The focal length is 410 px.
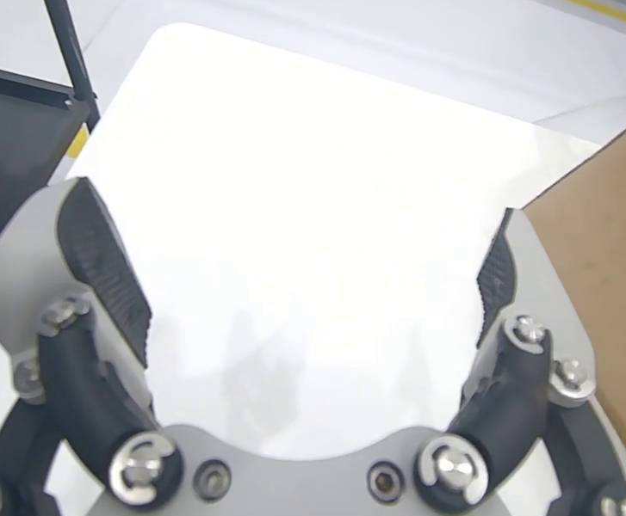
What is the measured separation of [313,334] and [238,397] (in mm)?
60

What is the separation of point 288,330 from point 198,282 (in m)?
0.066

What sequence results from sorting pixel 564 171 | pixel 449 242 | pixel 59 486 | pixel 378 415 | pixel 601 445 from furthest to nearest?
pixel 564 171, pixel 449 242, pixel 378 415, pixel 59 486, pixel 601 445

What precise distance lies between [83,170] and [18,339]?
23.5cm

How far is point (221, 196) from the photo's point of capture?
0.982ft

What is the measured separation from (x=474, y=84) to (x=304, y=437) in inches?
59.40

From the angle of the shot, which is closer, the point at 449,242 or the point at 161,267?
the point at 161,267

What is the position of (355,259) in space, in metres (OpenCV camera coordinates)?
(0.031, 0.000, 0.306)

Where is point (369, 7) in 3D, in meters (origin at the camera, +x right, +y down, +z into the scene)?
(0.227, -0.981, 1.487)

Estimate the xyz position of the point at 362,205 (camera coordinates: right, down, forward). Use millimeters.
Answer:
(40, -41, 325)

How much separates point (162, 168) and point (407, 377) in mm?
225

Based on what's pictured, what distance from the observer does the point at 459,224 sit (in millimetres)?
341

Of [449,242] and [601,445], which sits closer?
[601,445]

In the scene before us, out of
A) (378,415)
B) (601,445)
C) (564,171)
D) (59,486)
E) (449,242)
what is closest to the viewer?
(601,445)

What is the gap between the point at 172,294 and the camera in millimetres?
265

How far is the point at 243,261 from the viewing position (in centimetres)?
28.5

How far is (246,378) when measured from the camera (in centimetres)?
25.8

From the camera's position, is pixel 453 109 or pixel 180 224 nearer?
pixel 180 224

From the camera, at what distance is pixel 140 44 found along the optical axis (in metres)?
1.138

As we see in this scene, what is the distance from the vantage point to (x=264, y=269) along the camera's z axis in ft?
0.941

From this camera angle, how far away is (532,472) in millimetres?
277

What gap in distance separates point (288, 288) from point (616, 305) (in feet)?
0.668

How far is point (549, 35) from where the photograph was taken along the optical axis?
1.701m
